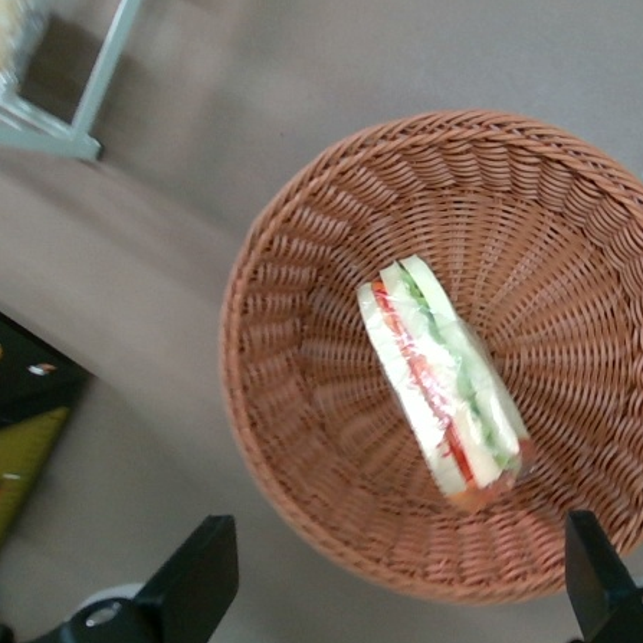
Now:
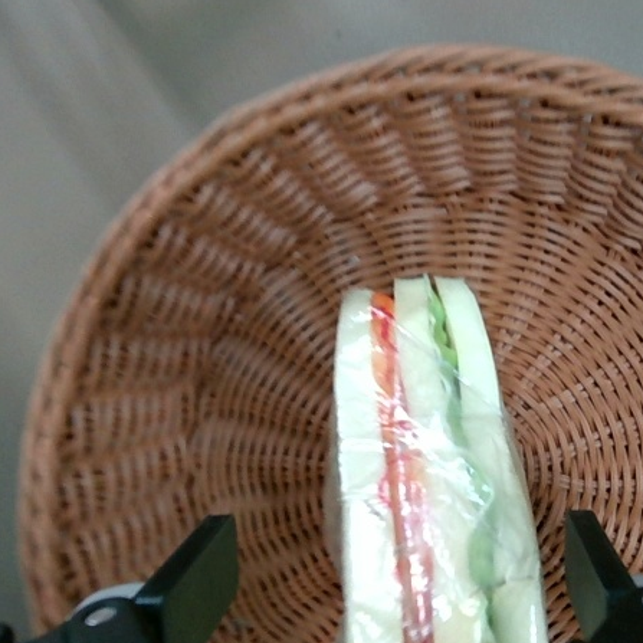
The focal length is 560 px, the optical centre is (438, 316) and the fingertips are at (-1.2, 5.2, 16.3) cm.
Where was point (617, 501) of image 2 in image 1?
[559, 368]
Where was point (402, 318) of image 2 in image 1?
[391, 291]
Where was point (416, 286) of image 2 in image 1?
[392, 270]
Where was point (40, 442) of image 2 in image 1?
[229, 353]
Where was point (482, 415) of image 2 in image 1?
[447, 324]
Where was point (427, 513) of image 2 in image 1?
[435, 381]
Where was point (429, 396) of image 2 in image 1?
[418, 326]
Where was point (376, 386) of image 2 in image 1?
[391, 332]
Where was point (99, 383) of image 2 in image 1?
[252, 319]
